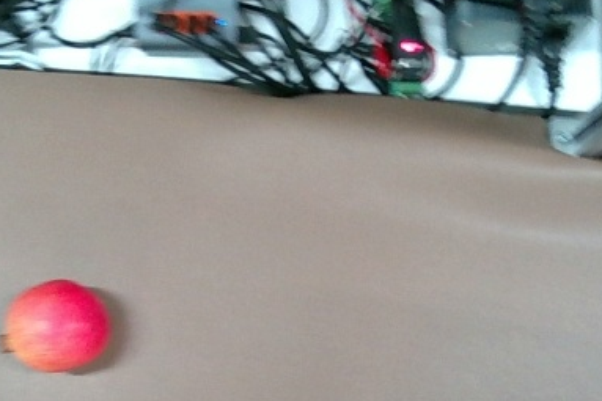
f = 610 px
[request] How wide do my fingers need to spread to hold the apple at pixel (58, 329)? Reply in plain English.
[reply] Just about 0.081 metres.
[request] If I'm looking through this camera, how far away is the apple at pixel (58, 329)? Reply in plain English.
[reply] Estimated at 0.466 metres.
